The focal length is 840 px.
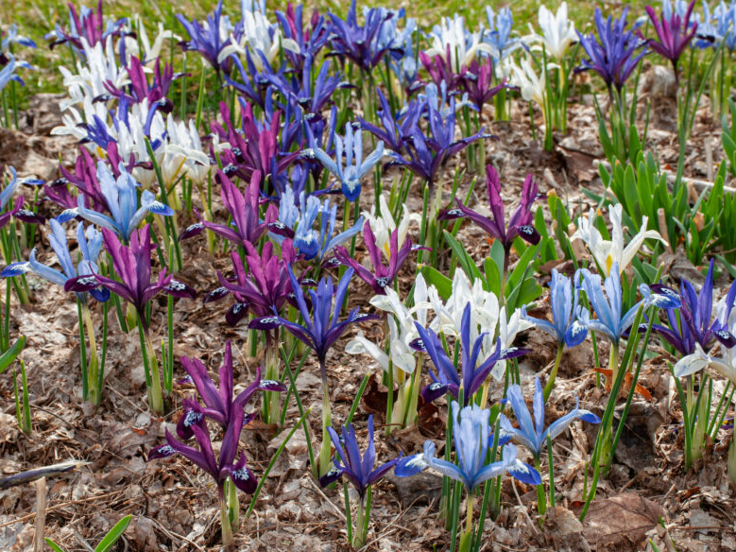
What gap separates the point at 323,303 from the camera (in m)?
1.95

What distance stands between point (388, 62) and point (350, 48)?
11.5 inches

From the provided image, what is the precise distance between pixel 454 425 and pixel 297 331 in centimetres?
47

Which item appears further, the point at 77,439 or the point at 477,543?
the point at 77,439

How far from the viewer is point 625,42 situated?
3316 mm

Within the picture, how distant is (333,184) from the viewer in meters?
3.54

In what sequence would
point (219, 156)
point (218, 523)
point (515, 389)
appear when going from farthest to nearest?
point (219, 156), point (218, 523), point (515, 389)

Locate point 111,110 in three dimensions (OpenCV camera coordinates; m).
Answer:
(-1.05, -0.68, 3.41)

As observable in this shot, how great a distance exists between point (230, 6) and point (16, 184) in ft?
9.74

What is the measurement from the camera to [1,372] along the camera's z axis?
2372 millimetres

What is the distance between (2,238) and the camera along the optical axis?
2807 mm

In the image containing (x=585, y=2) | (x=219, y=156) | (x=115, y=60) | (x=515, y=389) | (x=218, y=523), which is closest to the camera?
(x=515, y=389)

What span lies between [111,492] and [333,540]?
0.60 m

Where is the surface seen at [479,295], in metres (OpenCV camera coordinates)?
(0.26, 0.05, 1.99)

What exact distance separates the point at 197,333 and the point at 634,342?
4.64 feet

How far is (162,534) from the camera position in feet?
6.87

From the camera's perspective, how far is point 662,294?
1948mm

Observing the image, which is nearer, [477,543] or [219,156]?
[477,543]

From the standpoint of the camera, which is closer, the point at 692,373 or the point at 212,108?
the point at 692,373

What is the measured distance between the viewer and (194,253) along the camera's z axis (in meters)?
3.10

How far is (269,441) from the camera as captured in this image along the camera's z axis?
2.31 metres

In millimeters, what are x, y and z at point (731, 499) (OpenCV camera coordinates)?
(917, 563, 2135)

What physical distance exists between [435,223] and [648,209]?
75cm
